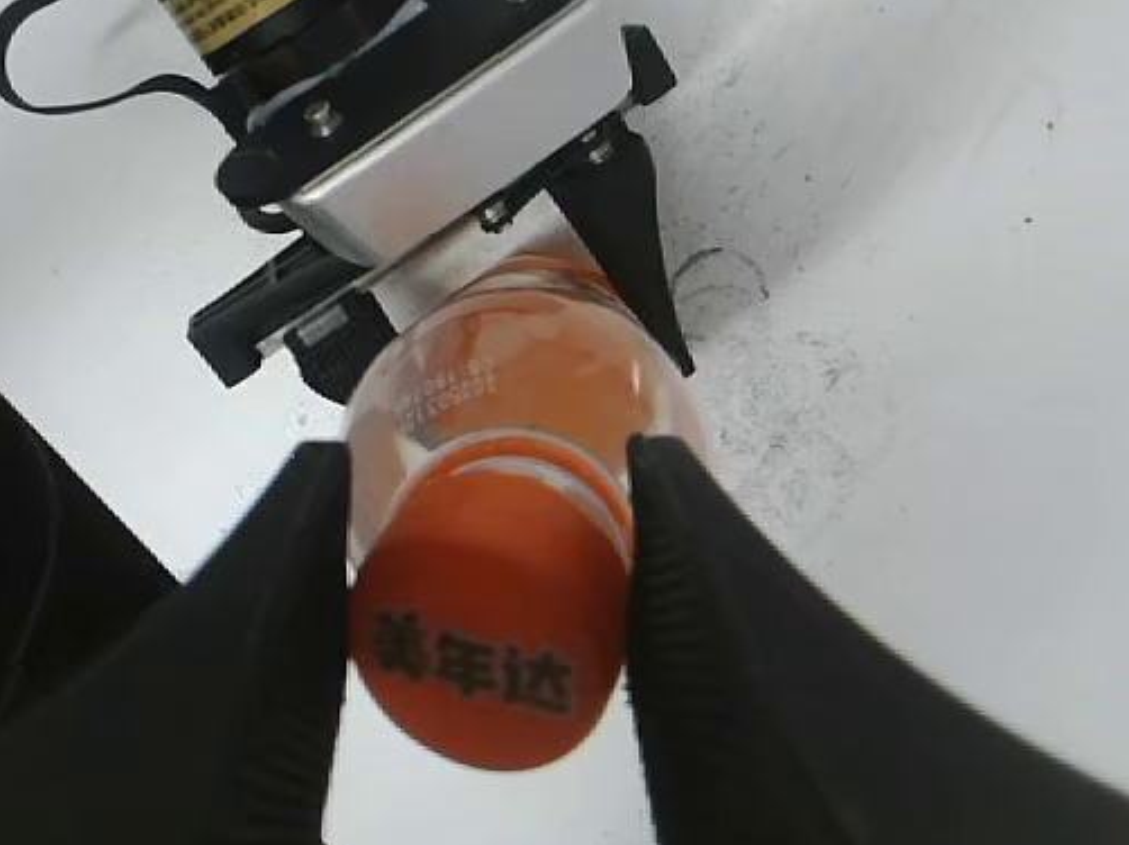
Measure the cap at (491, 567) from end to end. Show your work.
Real size ≈ 3.4 cm
Endpoints: (478, 766), (500, 436)
Size in the image = √((500 − 478)² + (766 − 436)²) = 331 px
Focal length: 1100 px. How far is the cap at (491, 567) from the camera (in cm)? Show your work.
Distance = focal length × real size / size in the image = 1100 × 3.4 / 331 = 11.3 cm
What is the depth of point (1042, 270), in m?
0.334
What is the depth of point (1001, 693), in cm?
34.6
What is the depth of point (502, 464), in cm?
11.5
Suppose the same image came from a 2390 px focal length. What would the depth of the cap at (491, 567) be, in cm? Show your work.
Distance = focal length × real size / size in the image = 2390 × 3.4 / 331 = 24.5 cm
